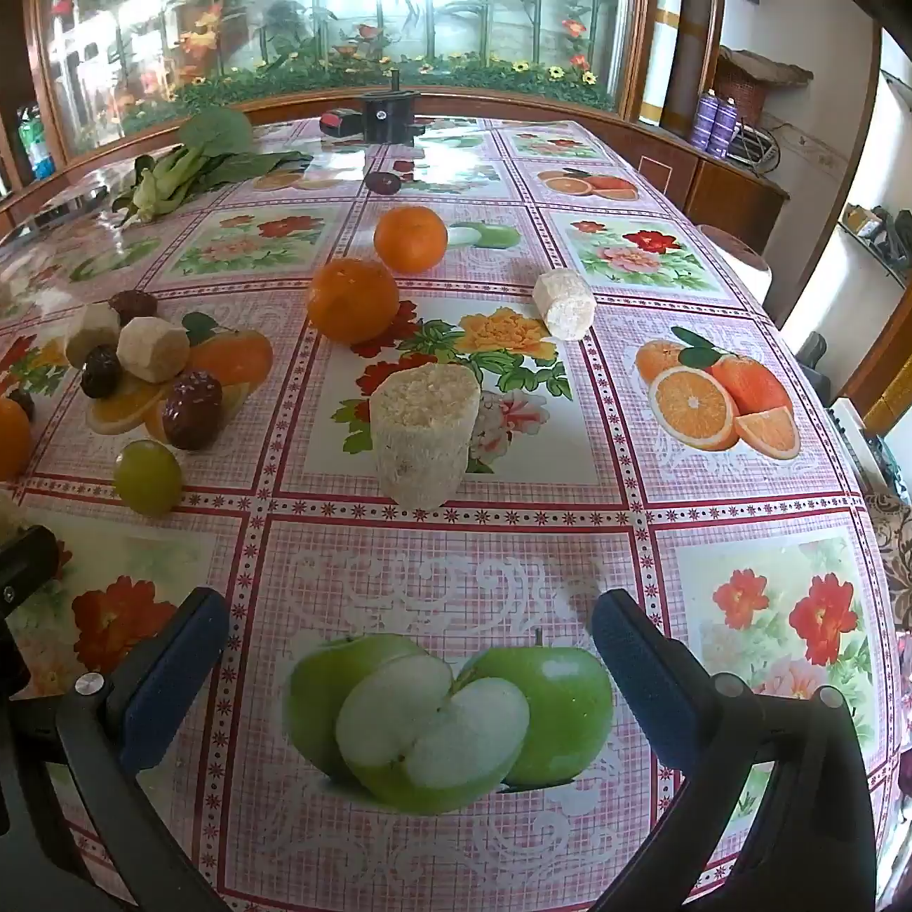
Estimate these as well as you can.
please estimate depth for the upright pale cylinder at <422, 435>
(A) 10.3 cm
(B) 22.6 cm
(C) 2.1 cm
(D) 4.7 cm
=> (A)
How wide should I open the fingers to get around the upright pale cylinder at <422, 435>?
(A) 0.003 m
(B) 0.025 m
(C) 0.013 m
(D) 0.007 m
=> (B)
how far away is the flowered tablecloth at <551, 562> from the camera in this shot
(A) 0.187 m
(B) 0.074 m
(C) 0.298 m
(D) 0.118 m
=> (D)
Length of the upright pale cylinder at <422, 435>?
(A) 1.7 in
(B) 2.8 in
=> (A)
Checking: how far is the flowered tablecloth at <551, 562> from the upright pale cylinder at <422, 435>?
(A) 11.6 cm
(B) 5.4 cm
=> (B)
